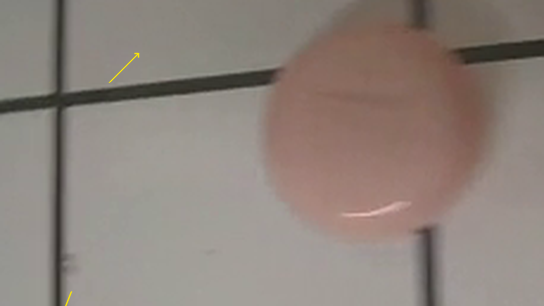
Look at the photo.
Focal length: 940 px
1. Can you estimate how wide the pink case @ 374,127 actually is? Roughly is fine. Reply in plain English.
Best guess: 5 cm.
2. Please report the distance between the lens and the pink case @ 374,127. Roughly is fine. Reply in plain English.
It's about 20 cm away.
